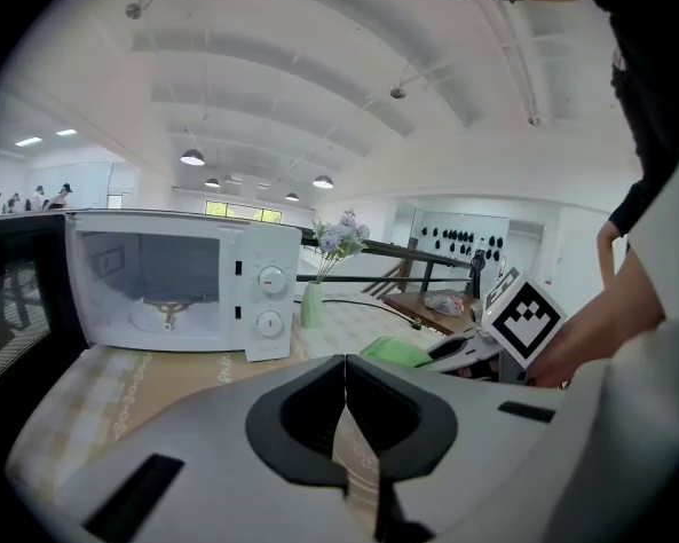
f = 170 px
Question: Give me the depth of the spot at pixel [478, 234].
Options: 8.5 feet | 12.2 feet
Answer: 12.2 feet

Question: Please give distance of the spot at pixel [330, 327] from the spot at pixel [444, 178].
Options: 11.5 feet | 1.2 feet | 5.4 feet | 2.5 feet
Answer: 11.5 feet

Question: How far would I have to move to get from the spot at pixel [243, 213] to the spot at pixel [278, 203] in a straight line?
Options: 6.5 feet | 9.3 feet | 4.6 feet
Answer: 4.6 feet

